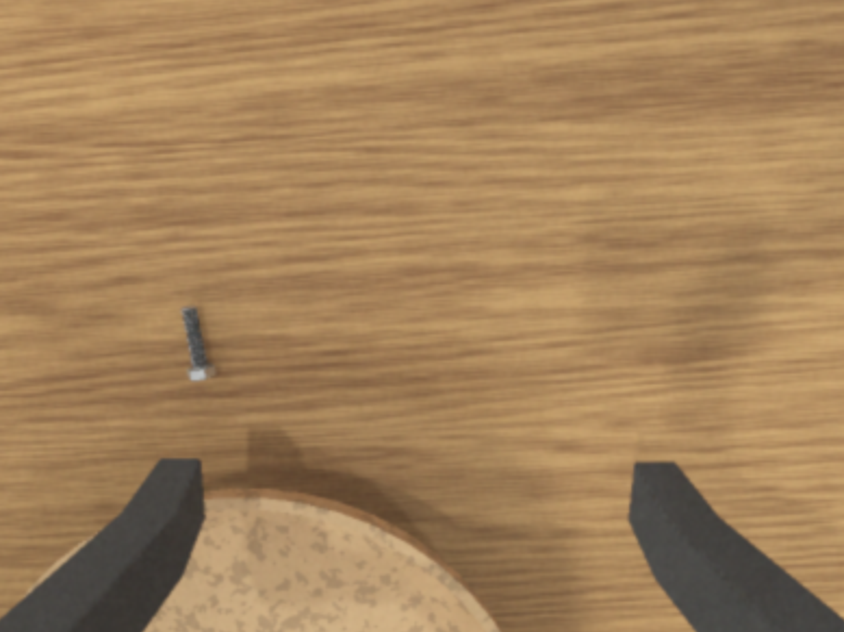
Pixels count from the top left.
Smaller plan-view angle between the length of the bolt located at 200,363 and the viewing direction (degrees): 10 deg
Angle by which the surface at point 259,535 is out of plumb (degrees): 90 deg
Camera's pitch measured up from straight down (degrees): 14 deg
